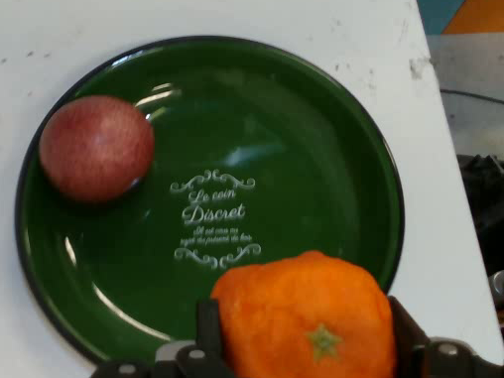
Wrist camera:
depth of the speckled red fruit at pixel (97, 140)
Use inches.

13.0

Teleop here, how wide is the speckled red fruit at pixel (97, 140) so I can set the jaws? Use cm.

6.5

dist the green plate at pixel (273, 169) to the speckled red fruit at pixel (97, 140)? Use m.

0.120

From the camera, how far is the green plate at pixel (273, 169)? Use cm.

38.8

